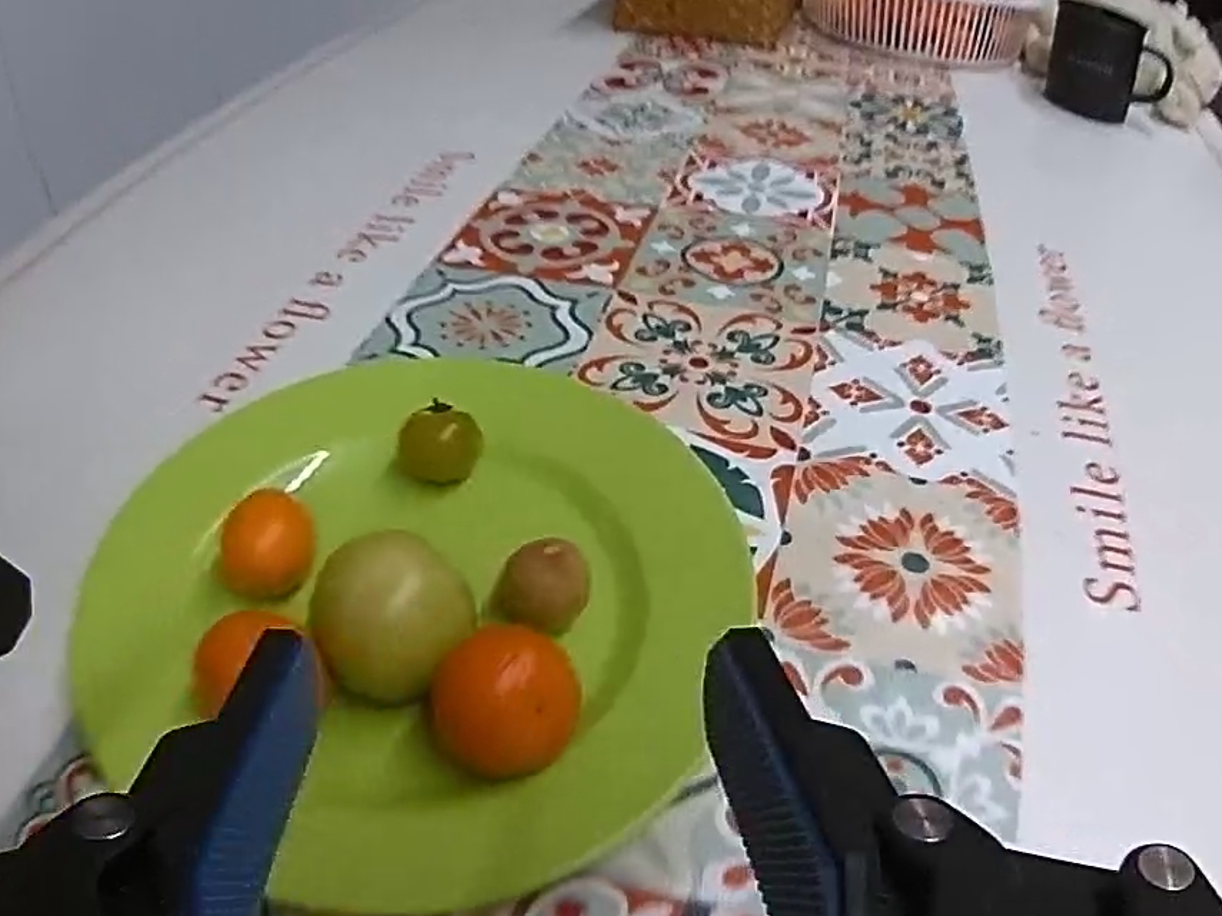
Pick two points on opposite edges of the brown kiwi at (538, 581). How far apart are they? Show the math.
Physical size ≈ 2.7 cm
Edges: (501, 572), (590, 596)
Size in pixels = √((590 − 501)² + (596 − 572)²) = 92 px
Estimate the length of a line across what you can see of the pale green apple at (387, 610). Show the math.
Physical size ≈ 4.7 cm
Edges: (335, 681), (434, 548)
Size in pixels = √((434 − 335)² + (681 − 548)²) = 166 px
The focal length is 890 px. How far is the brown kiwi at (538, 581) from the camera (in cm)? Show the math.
Depth = focal length × physical size ÷ size in pixels = 890 × 2.7 ÷ 92 = 26.1 cm
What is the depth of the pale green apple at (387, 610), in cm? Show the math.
Depth = focal length × physical size ÷ size in pixels = 890 × 4.7 ÷ 166 = 25.2 cm
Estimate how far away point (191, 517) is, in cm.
30.2
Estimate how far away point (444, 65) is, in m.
0.713
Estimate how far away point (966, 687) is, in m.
0.244
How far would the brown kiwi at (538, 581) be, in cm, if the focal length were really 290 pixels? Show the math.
Depth = focal length × physical size ÷ size in pixels = 290 × 2.7 ÷ 92 = 8.5 cm
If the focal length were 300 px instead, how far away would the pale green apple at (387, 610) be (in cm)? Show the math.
Depth = focal length × physical size ÷ size in pixels = 300 × 4.7 ÷ 166 = 8.5 cm
